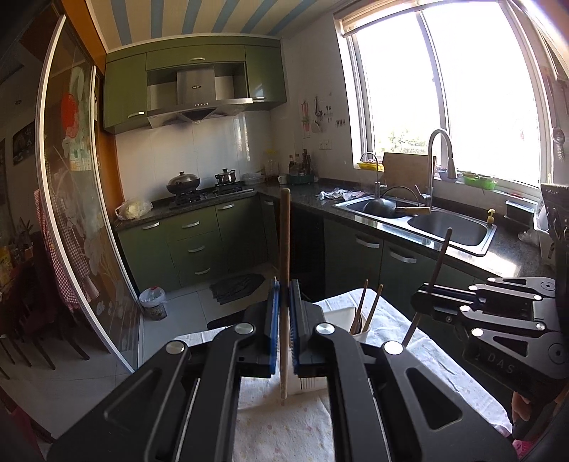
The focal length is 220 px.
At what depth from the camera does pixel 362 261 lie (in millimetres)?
953

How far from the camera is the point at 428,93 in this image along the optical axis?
0.918 metres

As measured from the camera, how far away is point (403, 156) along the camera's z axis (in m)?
1.167

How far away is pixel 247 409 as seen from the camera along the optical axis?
0.975 ft

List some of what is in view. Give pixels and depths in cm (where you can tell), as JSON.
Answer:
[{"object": "wooden chopstick", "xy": [285, 248], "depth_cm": 11.8}, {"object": "steel hood", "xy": [197, 99], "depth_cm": 160.3}, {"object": "bright window", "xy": [462, 89]}, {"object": "steel sink", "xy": [448, 224]}]

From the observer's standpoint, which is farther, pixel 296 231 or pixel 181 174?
pixel 181 174

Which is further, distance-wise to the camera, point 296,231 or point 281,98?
point 281,98

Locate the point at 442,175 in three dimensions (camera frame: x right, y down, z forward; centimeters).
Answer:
(86.7, -31.5, 92.9)

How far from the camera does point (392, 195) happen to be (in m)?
1.215

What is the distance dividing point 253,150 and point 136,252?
1.618m

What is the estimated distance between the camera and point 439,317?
0.118 meters

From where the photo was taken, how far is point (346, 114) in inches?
57.36

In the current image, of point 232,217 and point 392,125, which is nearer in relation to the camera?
point 392,125

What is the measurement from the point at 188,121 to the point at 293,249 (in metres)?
1.584

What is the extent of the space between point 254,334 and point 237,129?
244.8cm

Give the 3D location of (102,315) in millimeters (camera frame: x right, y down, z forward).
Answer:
(-989, 450, 830)

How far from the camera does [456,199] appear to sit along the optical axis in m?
0.910

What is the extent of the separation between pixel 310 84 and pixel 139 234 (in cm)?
196.0
